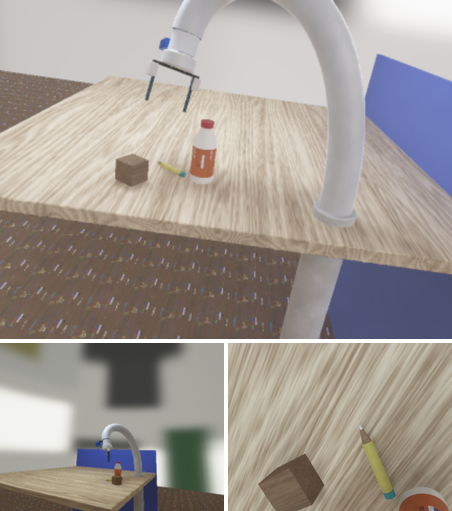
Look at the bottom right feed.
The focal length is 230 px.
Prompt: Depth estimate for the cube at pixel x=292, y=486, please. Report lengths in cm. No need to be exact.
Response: The cube at pixel x=292, y=486 sits about 25 cm away.

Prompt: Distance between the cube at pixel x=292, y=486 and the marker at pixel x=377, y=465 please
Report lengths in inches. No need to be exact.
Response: It comes to 4 in.

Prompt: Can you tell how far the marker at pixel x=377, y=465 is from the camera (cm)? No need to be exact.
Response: 26 cm, roughly.

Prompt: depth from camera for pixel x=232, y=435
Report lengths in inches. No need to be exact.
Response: The camera is 12 in from pixel x=232, y=435.

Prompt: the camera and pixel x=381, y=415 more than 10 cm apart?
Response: yes

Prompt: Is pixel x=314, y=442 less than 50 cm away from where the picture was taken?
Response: yes

